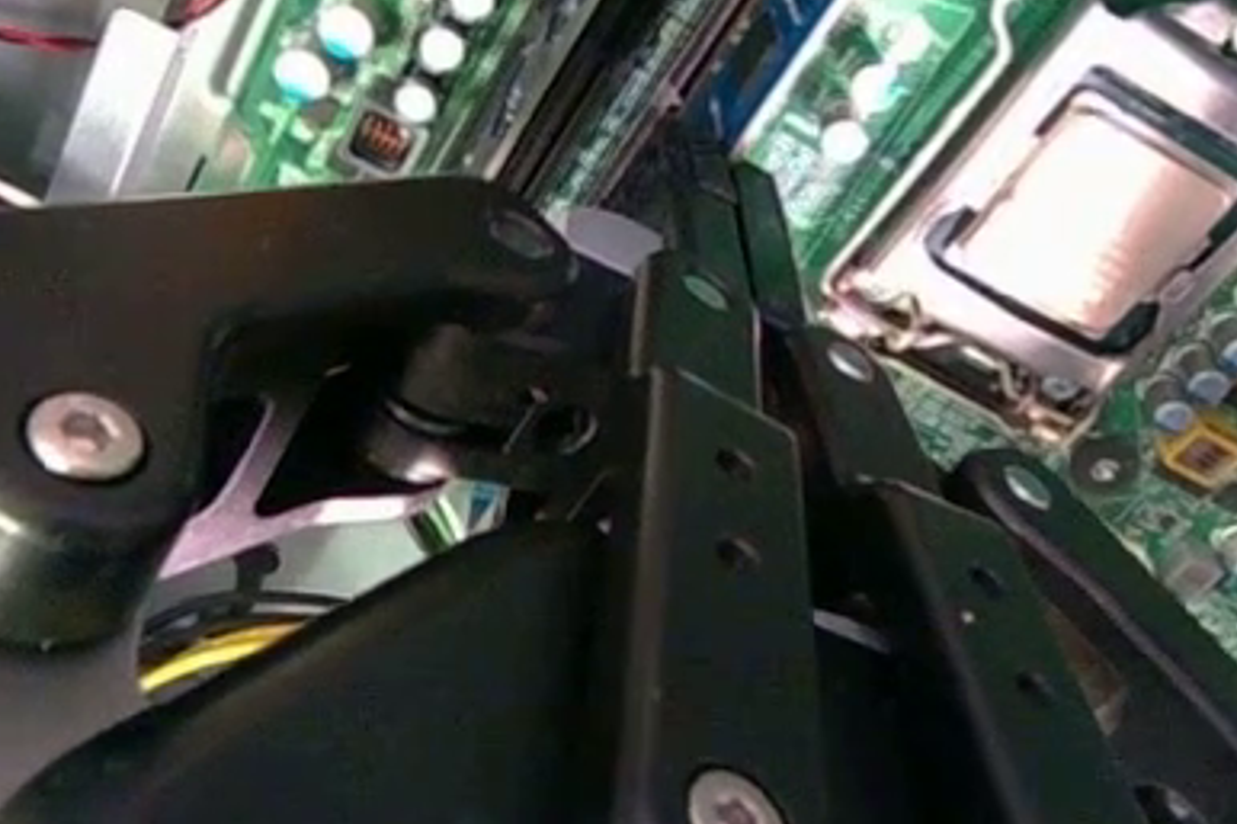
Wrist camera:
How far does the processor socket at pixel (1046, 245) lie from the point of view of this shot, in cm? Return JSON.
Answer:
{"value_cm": 18.8}
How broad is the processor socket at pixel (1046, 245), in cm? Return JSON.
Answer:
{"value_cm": 6.5}
